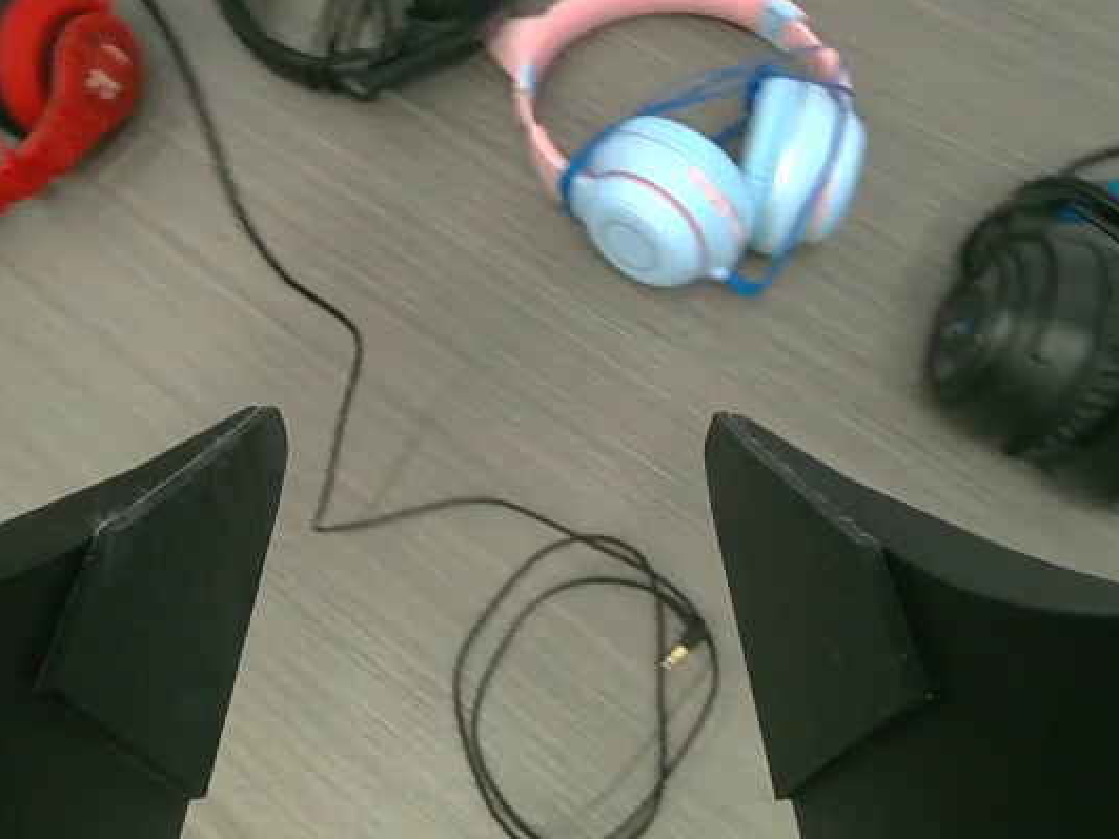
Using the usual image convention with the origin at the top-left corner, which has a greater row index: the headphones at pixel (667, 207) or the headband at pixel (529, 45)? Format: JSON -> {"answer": "the headphones"}
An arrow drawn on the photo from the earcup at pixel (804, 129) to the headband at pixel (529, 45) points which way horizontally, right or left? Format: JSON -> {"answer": "left"}
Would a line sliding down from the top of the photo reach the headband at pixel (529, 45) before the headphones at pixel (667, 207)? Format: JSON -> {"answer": "yes"}
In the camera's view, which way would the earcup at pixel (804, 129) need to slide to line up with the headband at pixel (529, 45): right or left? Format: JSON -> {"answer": "left"}
